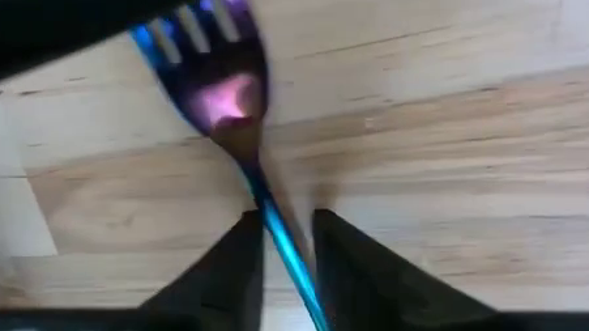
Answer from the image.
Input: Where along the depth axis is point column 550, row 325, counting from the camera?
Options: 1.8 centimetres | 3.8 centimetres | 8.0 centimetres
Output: 3.8 centimetres
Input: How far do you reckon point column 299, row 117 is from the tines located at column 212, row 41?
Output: 2.9 centimetres
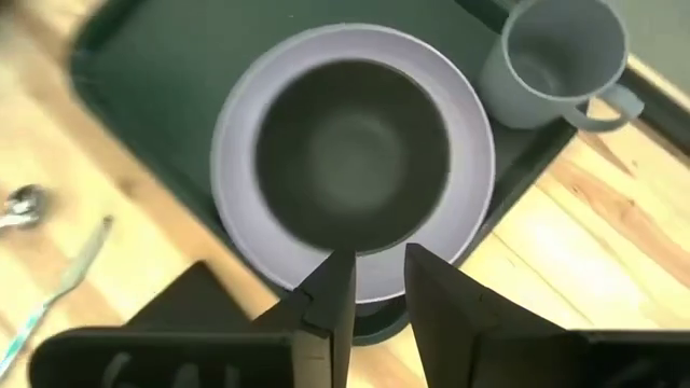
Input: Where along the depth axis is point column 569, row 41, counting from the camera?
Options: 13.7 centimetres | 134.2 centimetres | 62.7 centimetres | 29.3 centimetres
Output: 29.3 centimetres
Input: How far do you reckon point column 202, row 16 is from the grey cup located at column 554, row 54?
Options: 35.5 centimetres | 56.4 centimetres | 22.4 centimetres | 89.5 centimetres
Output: 35.5 centimetres
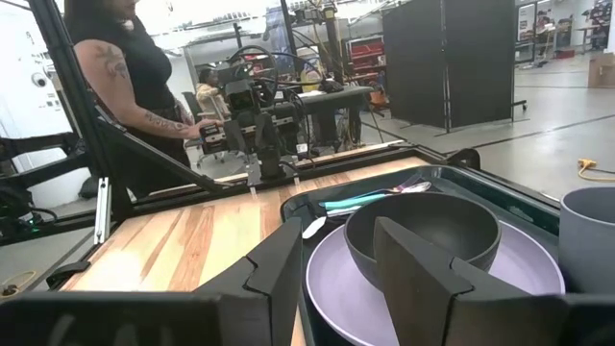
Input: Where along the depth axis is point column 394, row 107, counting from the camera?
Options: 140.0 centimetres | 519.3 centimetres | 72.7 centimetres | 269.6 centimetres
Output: 519.3 centimetres
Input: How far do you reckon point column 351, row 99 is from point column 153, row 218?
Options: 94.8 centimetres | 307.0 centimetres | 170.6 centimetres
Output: 94.8 centimetres
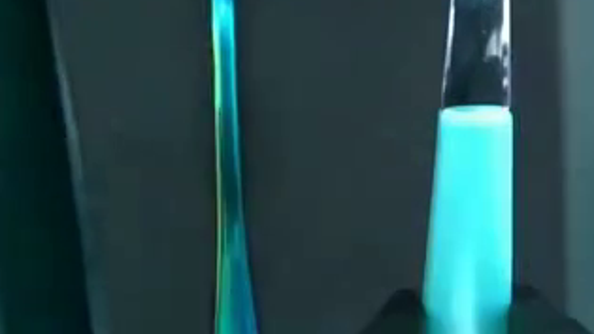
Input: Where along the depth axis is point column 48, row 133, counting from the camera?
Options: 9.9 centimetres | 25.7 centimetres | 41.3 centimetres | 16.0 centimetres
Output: 16.0 centimetres
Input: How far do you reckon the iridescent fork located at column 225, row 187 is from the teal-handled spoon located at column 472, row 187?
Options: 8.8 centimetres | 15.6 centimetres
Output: 8.8 centimetres
